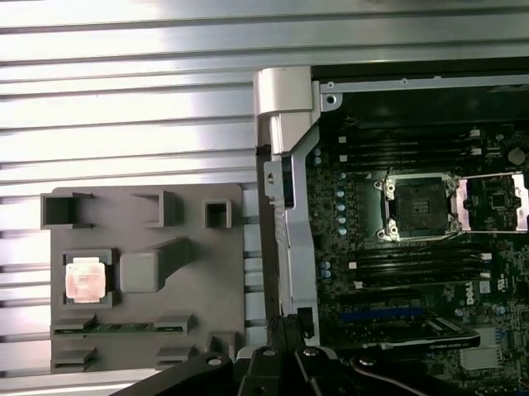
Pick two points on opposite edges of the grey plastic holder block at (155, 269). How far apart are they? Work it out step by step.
Actual span ~ 3.0 cm
Endpoints: (150, 248), (161, 288)
Span in pixels = sqrt((161 - 150)**2 + (288 - 248)**2) = 41 px
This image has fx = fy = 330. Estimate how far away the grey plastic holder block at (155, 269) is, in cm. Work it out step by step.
Distance from the camera = focal length * actual span / span in pixels = 330 * 3.0 / 41 = 24.1 cm
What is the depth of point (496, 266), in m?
0.367
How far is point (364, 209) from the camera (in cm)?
36.1
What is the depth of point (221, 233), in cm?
37.3
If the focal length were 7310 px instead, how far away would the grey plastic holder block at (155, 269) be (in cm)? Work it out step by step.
Distance from the camera = focal length * actual span / span in pixels = 7310 * 3.0 / 41 = 534.9 cm
